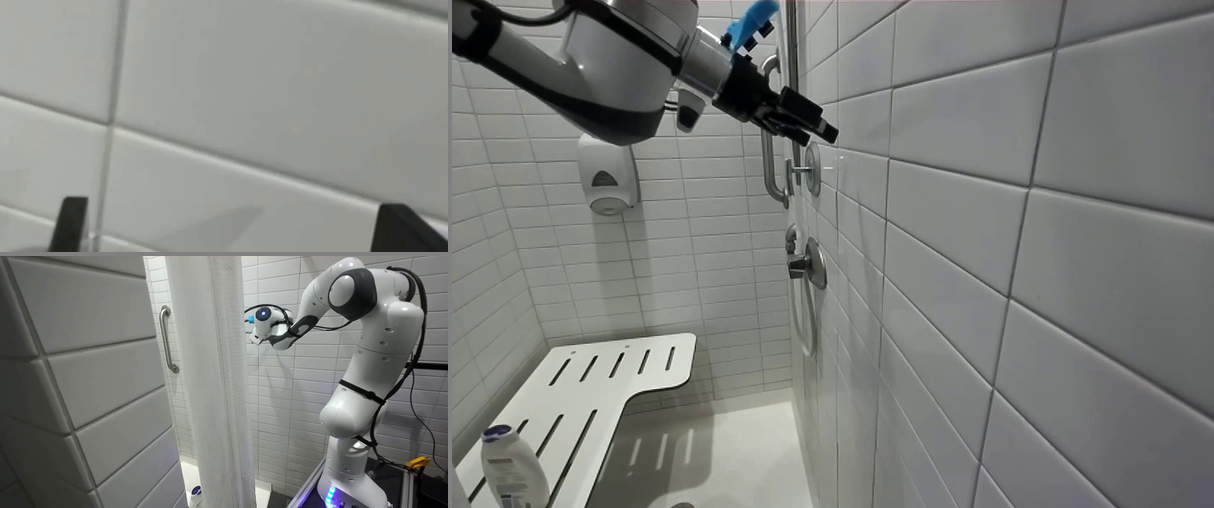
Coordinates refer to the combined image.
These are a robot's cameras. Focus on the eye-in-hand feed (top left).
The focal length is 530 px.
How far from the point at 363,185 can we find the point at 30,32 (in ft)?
0.48

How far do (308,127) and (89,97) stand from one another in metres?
0.09

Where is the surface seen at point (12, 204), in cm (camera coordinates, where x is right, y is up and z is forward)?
(-10.8, -4.0, 26.0)

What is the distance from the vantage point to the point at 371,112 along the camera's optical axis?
0.20m

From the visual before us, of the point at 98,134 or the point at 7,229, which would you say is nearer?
the point at 98,134

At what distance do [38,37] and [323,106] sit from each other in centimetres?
11.1

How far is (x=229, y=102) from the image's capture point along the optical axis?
0.21 meters

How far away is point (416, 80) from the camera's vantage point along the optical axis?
19.5 centimetres

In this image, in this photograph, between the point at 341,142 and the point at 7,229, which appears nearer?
the point at 341,142

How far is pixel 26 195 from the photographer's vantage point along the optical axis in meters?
0.25

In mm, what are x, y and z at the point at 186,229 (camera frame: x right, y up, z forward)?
(-18, -50, 257)

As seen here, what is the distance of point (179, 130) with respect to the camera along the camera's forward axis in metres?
0.22

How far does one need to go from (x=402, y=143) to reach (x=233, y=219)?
0.08 metres

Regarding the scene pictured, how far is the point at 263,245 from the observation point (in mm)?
253

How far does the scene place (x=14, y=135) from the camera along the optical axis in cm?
23.0

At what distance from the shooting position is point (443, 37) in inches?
7.31

